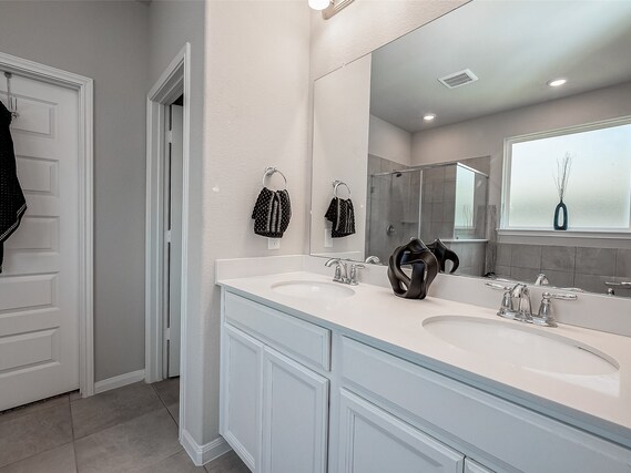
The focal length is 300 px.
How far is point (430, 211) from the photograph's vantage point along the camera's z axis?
1289mm

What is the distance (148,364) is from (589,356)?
2.44m

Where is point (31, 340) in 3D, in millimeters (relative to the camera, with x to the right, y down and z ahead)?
(-1734, 636, 1825)

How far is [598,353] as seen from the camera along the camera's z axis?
2.39ft

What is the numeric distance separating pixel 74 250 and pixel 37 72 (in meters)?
1.06

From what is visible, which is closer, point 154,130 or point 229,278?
point 229,278

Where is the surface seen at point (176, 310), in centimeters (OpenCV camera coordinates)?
(-103, 55, 221)

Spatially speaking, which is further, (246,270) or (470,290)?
(246,270)

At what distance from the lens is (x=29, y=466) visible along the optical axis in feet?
4.54

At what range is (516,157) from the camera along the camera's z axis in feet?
3.39

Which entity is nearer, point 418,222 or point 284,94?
point 418,222

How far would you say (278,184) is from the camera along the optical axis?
1.68 m

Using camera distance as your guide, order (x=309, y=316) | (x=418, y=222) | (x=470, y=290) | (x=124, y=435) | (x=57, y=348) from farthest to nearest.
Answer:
1. (x=57, y=348)
2. (x=124, y=435)
3. (x=418, y=222)
4. (x=470, y=290)
5. (x=309, y=316)

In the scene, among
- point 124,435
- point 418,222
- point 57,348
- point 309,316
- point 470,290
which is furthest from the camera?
point 57,348

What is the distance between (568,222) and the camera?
93cm

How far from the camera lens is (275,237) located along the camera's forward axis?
5.25 feet

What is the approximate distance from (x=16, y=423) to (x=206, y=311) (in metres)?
1.37

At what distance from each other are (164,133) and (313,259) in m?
1.41

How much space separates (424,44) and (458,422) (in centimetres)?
142

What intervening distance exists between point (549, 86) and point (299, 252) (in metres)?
1.35

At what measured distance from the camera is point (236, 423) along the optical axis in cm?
133

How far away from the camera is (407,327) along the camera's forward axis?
2.73ft

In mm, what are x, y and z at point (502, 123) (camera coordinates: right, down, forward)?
(677, -409, 1072)
